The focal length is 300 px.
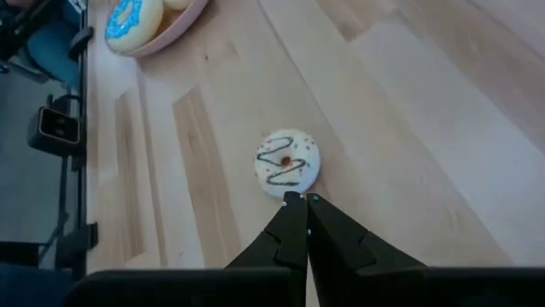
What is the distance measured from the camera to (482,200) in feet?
0.52

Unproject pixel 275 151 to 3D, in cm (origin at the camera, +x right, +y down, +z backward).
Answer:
(0.2, -0.1, -21.5)

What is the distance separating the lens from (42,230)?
1.80 metres

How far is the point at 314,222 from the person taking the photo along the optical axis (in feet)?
0.28

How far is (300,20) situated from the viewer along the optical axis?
272mm

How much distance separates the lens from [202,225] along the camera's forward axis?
0.25m

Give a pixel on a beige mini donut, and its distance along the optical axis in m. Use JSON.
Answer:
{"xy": [287, 162], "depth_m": 0.207}

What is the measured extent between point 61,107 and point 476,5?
465 millimetres

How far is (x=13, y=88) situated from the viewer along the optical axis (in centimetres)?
271.3

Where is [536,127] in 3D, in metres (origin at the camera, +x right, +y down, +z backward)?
(0.140, -0.014, -0.158)

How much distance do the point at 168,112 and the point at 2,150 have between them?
9.834 ft

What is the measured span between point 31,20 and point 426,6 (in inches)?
31.08

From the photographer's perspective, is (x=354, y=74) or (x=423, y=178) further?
(x=354, y=74)

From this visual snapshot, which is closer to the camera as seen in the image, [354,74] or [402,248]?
[402,248]

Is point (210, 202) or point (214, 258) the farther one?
point (210, 202)

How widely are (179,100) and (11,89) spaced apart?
3338mm

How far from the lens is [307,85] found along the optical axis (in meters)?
0.24

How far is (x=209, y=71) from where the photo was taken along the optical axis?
31.1cm
